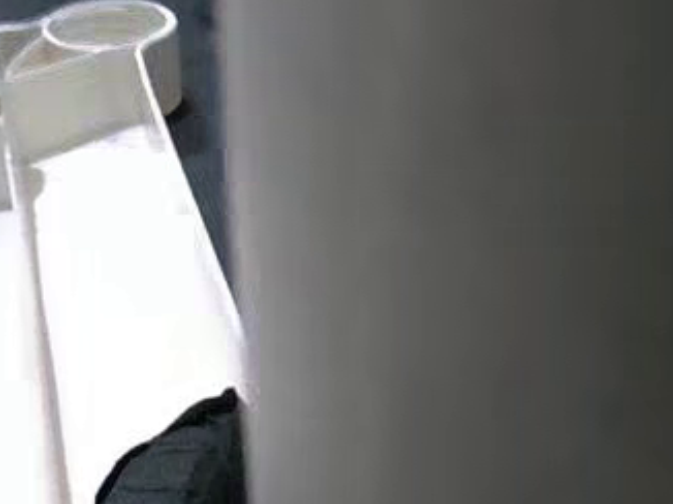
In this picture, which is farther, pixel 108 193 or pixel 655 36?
pixel 108 193

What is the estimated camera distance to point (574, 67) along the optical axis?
4.1cm

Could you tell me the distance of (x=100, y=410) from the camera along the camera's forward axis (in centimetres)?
18.8

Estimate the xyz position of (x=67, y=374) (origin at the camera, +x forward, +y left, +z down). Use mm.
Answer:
(198, 64, 29)

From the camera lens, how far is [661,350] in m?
0.044

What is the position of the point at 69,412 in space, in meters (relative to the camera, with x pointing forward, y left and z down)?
(0.187, 0.060, 0.036)

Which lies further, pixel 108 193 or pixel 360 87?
pixel 108 193

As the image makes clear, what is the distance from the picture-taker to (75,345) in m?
0.207

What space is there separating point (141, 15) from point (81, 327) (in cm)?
19.6

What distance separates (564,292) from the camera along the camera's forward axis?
44 mm

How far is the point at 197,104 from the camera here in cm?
34.6

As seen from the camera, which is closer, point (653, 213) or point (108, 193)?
point (653, 213)

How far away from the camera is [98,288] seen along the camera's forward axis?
9.04 inches

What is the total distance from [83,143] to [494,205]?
27.9 cm

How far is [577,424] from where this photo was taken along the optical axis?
46 millimetres

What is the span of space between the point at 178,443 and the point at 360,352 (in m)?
0.040

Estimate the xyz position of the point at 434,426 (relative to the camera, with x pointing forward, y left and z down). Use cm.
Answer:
(4.9, -0.6, 1.0)

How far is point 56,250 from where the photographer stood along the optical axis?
0.245m
